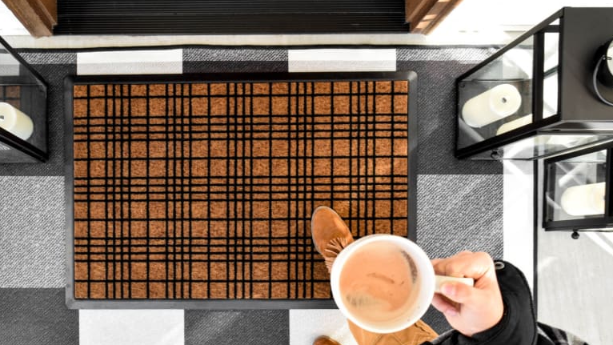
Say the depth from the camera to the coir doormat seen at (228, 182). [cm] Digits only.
135.4
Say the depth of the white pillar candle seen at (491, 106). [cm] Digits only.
116.7
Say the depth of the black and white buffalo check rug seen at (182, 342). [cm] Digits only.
137.6
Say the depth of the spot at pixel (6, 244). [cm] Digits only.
138.1
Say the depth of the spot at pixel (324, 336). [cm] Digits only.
137.1
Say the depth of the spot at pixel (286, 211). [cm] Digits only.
135.1
